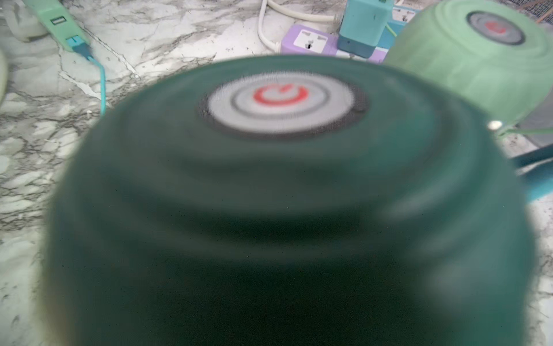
### What depth does the camera see pixel 407,26 at? In centimeters, please. Number only.
10.1

### Distance of pixel 210,332 from the lens? In centimeters, please. Number only.
6.5

### Is pixel 124,49 nearer the camera than pixel 81,102, or is it the reverse?
pixel 81,102

### Checking: how far is pixel 210,295 from my camera right now? In centimeters, please. Number only.
7.0

### Quick one: pixel 503,67 or pixel 63,65, which is farther out from the camera?
pixel 63,65

### distance from pixel 503,67 to pixel 124,49? In centimeters, please. Number only.
32.6

### what is distance between pixel 407,26 and pixel 81,102
In centimeters, please. Number only.
27.3

### How much distance lies between pixel 210,295 and pixel 63,65, point to point? In centimeters, please. Number only.
28.7

